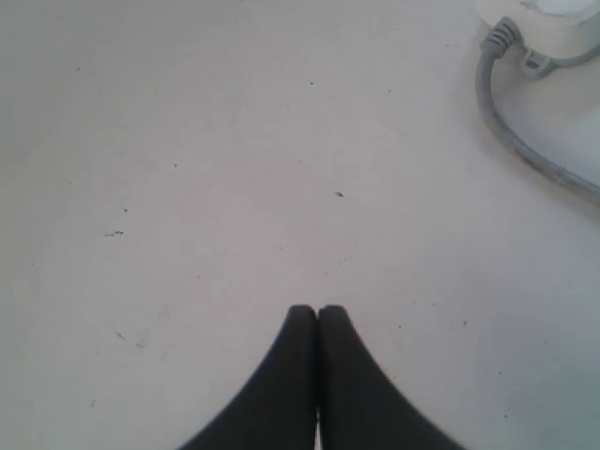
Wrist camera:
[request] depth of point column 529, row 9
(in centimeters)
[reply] 21.9 cm
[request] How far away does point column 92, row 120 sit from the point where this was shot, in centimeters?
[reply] 38.4 cm
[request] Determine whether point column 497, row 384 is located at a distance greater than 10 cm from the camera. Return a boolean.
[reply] True
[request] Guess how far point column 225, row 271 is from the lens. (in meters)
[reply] 0.264 m
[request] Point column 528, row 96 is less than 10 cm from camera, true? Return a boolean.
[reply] False
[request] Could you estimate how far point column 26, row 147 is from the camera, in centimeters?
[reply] 40.8 cm
